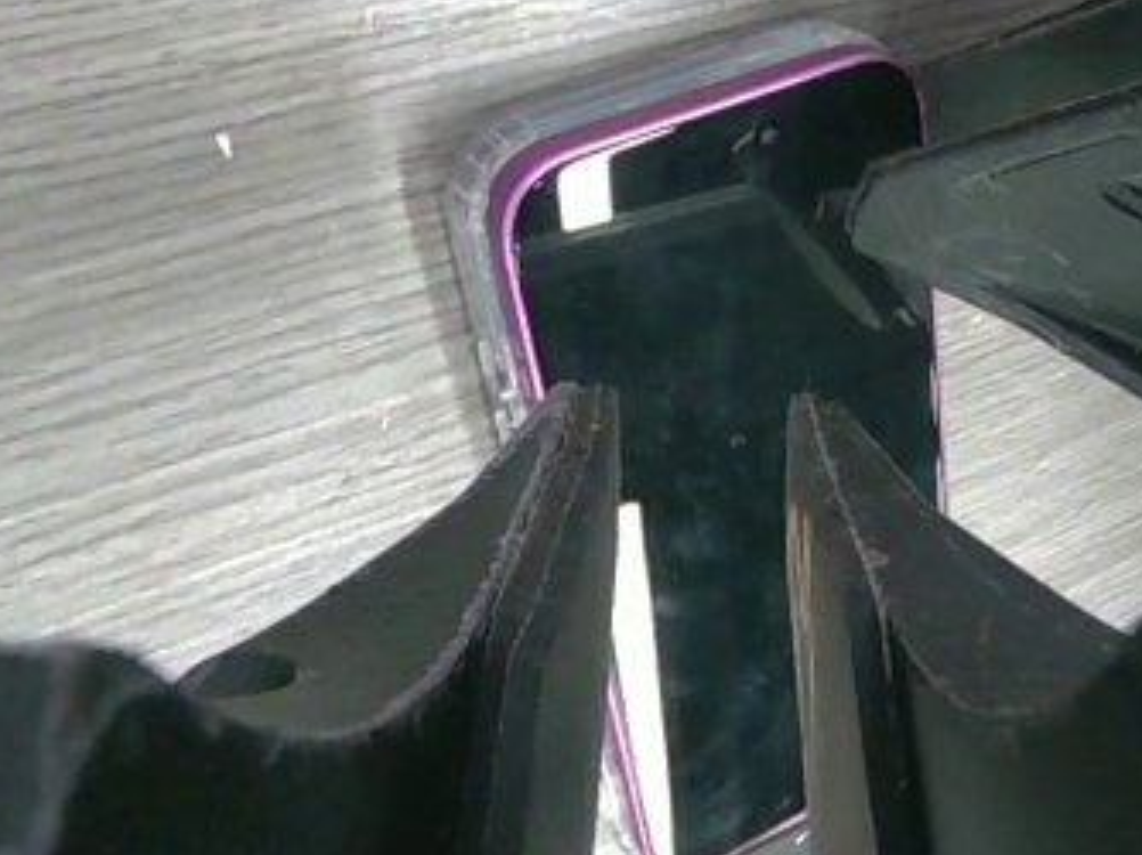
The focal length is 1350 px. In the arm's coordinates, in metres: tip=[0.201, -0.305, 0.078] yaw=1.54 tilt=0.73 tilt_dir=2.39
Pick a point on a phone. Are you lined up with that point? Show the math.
Phone: pixel (651, 247)
Where the gripper would land if it went straight down: (520, 288)
Offset right in the picture ≈ 0.021 m
Offset up in the picture ≈ 0.003 m
Picture right, in the arm's axes = (cos(yaw), sin(yaw)) = (cos(1.54), sin(1.54)) = (0.031, 1.000)
Picture up, in the arm's axes = (-sin(yaw), cos(yaw)) = (-1.000, 0.031)
Move = offset right * picture right + offset up * picture up = 0.021 * (0.031, 1.000) + 0.003 * (-1.000, 0.031) = (-0.002, 0.021) m
Target = tip + move = (0.201, -0.305) + (-0.002, 0.021) = (0.199, -0.284) m
Distance to move = sqrt((-0.002)^2 + 0.021^2) = 0.021 m
Lined up (within 0.02 m)? 0.021 >= 0.02, so no
